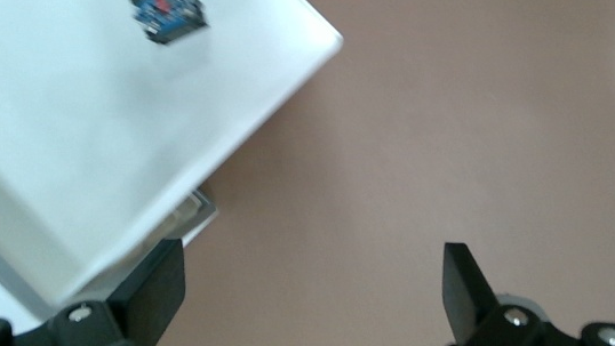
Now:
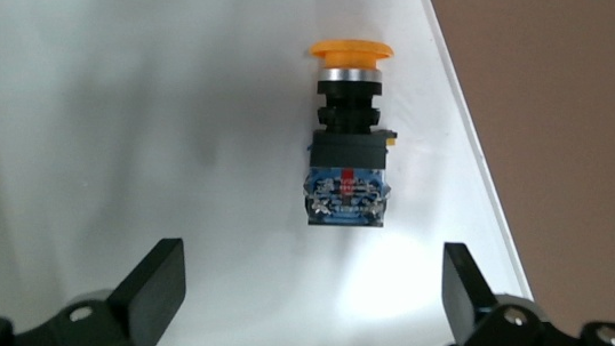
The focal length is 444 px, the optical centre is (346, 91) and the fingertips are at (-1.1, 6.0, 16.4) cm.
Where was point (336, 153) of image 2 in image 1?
out of view
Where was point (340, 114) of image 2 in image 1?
out of view
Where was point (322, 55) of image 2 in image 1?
out of view
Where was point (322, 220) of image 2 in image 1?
[160, 35]
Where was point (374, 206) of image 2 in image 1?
[186, 9]
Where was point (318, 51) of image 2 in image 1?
out of view
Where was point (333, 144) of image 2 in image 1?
out of view
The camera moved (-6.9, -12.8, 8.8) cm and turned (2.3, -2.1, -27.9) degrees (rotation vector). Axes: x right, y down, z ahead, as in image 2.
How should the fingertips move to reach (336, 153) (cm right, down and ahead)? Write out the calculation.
Match in image 1: out of view, so can't triangulate
Estimated depth ≈ 19.0 cm
Right of the camera = (x − centre x) × depth / focal length = (336 − 346) × 19.0 / 444 = -0.4 cm
Down from the camera = (y − centre y) × depth / focal length = (153 − 91) × 19.0 / 444 = 2.7 cm
Offset = (right, down, depth) − fingertips = (-0.4, 2.7, 19.0) − (-1.1, 6.0, 16.4) = (0.7, -3.3, 2.6) cm
Between the fingers? no
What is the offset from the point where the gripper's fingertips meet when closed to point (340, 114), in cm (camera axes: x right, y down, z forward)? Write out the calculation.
Match in image 1: out of view, so can't triangulate
Estimated depth ≈ 19.3 cm
Right of the camera = (x − centre x) × depth / focal length = (340 − 346) × 19.3 / 444 = -0.3 cm
Down from the camera = (y − centre y) × depth / focal length = (114 − 91) × 19.3 / 444 = 1.0 cm
Offset = (right, down, depth) − fingertips = (-0.3, 1.0, 19.3) − (-1.1, 6.0, 16.4) = (0.8, -5.0, 2.9) cm
Between the fingers? no
